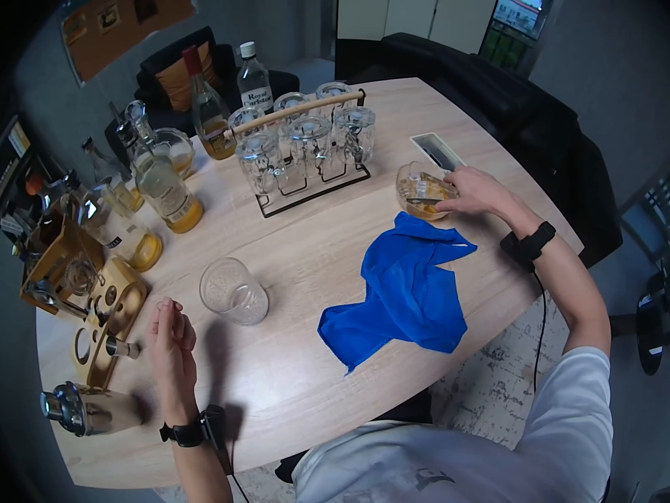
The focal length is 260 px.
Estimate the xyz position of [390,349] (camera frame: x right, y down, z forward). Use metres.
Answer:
(0.083, 0.148, 0.365)

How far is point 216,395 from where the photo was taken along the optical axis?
1.120 ft

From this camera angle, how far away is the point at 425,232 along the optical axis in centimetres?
41.3

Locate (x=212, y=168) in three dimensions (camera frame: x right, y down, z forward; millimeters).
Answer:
(-305, -205, 564)

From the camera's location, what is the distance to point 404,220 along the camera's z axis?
43.8cm

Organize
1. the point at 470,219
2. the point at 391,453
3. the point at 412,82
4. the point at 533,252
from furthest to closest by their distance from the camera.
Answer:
the point at 412,82
the point at 470,219
the point at 391,453
the point at 533,252

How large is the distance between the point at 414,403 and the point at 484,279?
294 mm

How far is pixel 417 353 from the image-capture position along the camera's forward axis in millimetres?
360

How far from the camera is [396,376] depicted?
1.132ft

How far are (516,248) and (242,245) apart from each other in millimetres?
459

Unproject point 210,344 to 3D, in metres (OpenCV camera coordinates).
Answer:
(-0.213, 0.151, 0.377)

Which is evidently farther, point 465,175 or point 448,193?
point 448,193

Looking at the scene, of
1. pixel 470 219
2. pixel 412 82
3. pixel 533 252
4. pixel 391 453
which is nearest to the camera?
pixel 533 252

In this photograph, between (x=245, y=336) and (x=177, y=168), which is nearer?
(x=245, y=336)

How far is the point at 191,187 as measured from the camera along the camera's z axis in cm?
54.2

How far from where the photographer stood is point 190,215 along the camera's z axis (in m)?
0.46

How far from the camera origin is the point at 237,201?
20.17 inches

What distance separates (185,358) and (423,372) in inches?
13.50

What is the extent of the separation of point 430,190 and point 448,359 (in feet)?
1.05

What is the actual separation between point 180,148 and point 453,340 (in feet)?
2.24

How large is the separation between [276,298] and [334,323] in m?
0.10

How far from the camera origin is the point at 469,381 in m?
1.00

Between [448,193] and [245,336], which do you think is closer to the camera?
[245,336]
